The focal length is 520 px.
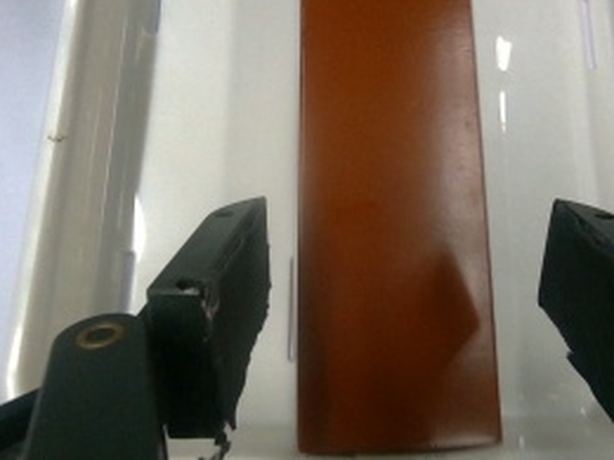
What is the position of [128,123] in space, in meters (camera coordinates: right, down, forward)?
(-0.061, -0.037, 0.182)

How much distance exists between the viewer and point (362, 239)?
0.124 meters

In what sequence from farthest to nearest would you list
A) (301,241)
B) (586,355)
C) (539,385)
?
(539,385), (301,241), (586,355)

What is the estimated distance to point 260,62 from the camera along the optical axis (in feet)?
0.630

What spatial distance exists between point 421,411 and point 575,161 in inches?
5.03

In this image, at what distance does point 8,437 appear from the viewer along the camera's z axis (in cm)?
6.6

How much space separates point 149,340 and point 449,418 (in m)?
0.076

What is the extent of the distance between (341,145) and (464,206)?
3.5cm

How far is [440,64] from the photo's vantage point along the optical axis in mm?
133

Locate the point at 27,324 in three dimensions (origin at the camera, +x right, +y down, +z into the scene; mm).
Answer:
(-70, 24, 138)

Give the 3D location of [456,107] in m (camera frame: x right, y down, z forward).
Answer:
(0.040, -0.032, 0.131)

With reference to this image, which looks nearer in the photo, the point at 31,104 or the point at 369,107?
the point at 369,107

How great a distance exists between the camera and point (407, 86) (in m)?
0.131

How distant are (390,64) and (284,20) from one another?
0.261 ft

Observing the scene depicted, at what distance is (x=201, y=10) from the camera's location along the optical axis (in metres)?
0.194

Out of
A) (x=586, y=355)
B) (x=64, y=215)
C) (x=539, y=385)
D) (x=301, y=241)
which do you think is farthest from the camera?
(x=539, y=385)

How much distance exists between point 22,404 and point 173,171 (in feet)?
0.401

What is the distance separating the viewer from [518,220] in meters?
0.185

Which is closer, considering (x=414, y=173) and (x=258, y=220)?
(x=258, y=220)

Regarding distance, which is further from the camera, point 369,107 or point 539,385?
point 539,385

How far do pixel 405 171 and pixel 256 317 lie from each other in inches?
2.32

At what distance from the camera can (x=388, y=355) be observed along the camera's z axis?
119 mm

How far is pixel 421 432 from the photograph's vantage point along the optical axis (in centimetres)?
11.6
